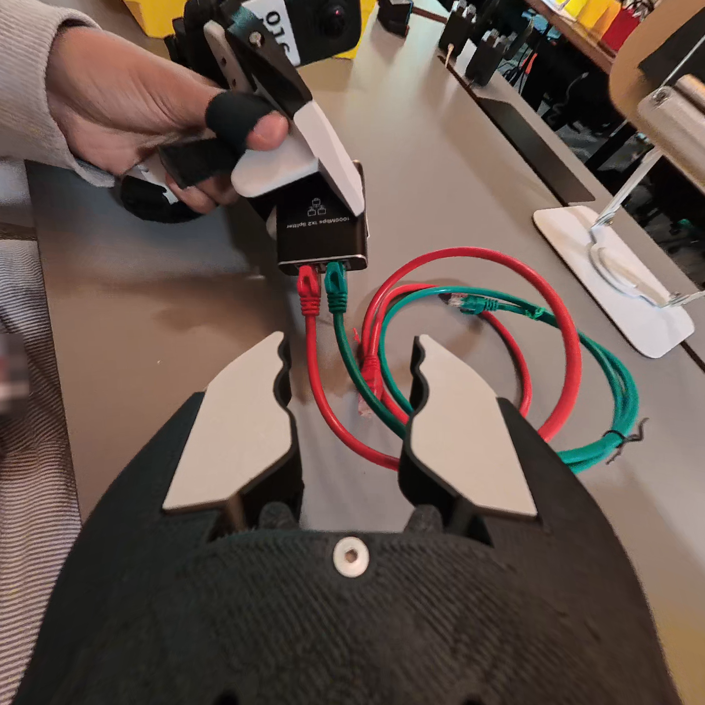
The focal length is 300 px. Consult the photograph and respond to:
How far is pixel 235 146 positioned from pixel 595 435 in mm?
339

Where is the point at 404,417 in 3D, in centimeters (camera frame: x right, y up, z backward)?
(3.3, -4.2, -19.1)

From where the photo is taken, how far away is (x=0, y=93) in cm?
14.5

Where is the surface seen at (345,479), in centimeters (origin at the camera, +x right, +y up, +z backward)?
(-0.4, -7.5, -17.4)

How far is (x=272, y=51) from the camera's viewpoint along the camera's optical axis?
0.142 m

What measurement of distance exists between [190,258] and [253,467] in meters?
0.185

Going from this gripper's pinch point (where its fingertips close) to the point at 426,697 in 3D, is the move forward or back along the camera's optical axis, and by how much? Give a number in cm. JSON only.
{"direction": "back", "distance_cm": 10.8}

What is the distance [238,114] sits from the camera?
0.146 m

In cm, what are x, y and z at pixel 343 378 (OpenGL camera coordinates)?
(-0.6, -1.7, -20.2)

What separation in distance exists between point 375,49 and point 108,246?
0.525 metres

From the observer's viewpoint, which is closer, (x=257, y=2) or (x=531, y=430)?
(x=531, y=430)

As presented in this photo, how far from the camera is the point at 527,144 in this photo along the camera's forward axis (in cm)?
49.7

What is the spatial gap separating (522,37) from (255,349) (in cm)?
71.4

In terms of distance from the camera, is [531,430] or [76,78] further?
[76,78]

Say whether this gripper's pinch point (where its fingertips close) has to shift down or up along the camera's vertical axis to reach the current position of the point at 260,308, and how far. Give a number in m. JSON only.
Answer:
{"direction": "up", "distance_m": 0.024}

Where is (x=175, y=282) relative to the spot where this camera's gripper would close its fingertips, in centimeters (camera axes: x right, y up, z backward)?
(-11.5, 3.8, -4.7)

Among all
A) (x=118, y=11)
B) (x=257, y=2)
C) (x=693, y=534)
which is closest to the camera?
(x=257, y=2)

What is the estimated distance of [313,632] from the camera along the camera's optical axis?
0.138ft

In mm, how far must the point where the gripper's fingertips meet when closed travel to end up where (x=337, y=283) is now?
37

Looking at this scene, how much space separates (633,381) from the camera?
18.0cm

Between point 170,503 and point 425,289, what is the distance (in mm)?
231

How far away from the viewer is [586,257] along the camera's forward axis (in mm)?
381

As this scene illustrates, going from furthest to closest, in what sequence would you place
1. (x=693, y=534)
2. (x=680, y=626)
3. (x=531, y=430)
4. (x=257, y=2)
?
(x=693, y=534) > (x=680, y=626) > (x=257, y=2) > (x=531, y=430)

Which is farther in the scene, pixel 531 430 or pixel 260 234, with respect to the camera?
pixel 260 234

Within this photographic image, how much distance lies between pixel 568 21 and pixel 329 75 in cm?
175.1

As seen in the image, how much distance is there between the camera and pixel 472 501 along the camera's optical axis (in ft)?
0.208

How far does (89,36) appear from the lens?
0.143 m
